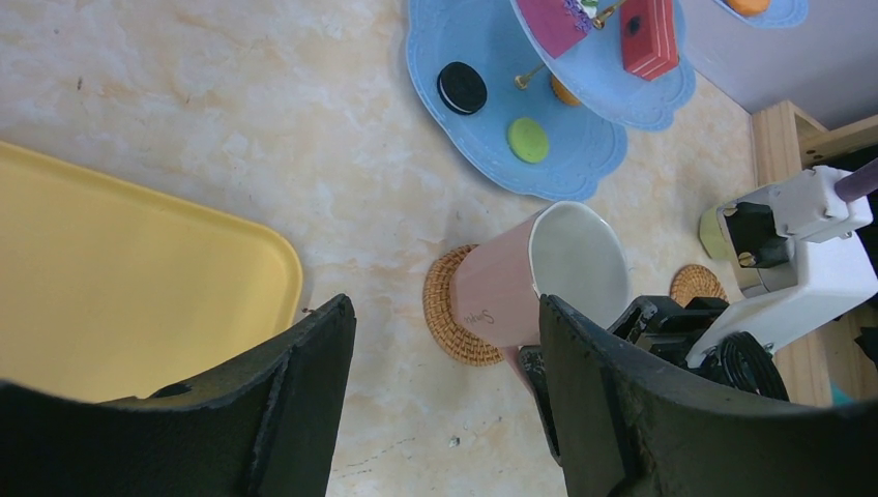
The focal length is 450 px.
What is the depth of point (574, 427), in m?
0.110
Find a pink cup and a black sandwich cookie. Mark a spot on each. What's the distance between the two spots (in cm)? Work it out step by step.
Pink cup: at (556, 256), depth ≈ 30.5 cm
Black sandwich cookie: at (459, 83), depth ≈ 38.8 cm
Offset across the image ≈ 16.2 cm
Depth offset = 38.8 - 30.5 = 8.3 cm
Straight-line distance = √(offset across the image² + depth offset²) = √(16.2² + 8.3²) = 18.2 cm
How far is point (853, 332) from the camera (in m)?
0.615
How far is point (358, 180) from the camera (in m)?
0.338
